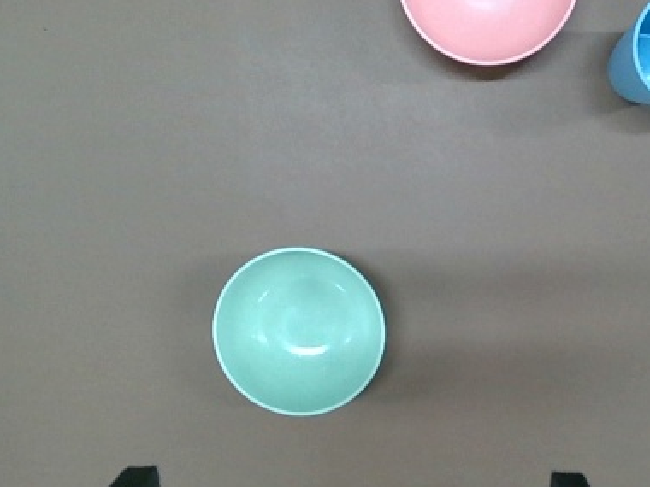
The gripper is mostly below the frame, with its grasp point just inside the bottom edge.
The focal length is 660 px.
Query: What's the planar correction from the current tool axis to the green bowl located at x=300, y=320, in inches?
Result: Left 2.9 in and down 2.0 in.
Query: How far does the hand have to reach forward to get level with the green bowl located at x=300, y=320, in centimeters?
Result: 39.7 cm.
